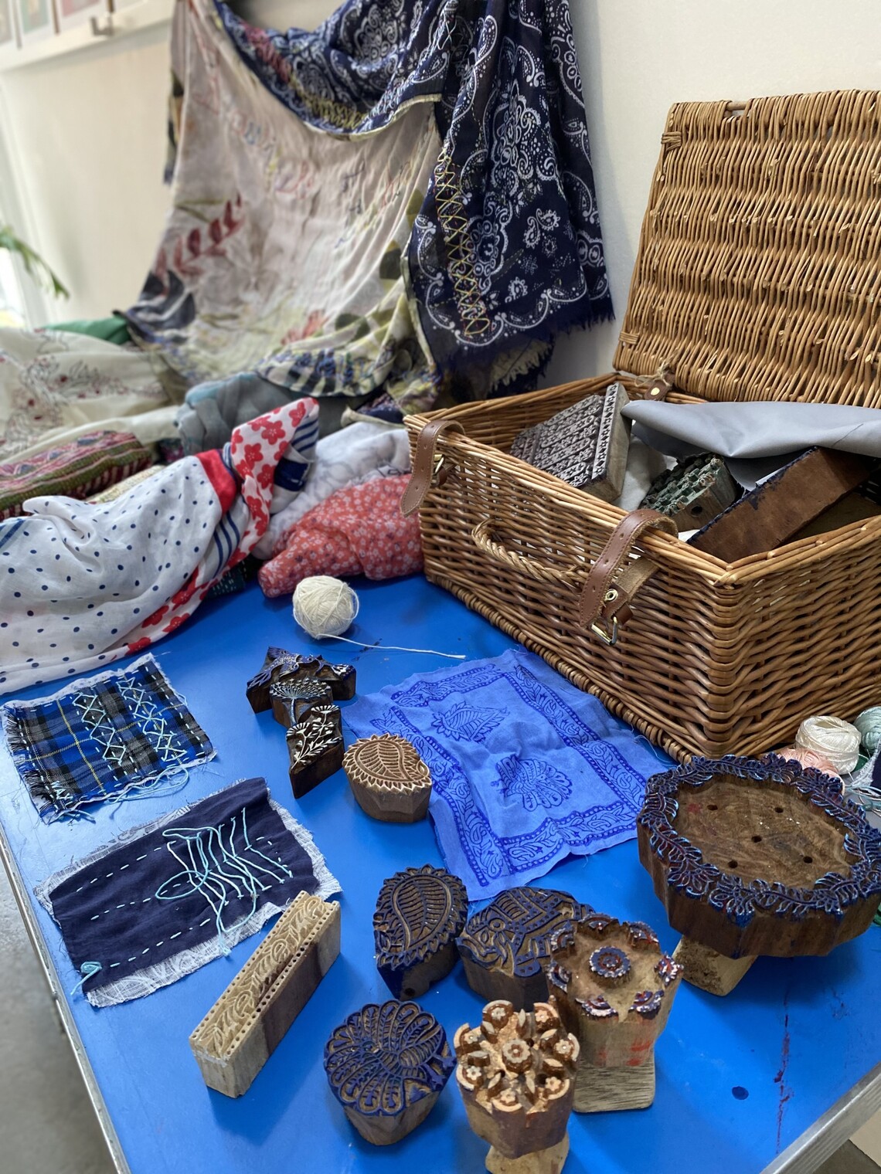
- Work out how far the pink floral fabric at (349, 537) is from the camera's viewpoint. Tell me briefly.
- About 118.1 cm from the camera.
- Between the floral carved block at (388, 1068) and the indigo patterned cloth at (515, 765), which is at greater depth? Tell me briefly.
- the indigo patterned cloth
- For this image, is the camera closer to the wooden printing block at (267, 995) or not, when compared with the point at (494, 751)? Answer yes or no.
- Yes.
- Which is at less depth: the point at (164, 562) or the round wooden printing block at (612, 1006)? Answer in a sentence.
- The round wooden printing block at (612, 1006) is the nearer one.
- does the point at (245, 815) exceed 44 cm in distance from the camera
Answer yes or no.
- Yes.
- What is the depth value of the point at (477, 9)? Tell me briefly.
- Depth: 121.7 cm.
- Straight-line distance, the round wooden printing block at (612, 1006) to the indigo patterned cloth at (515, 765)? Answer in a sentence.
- It's about 28.4 cm.
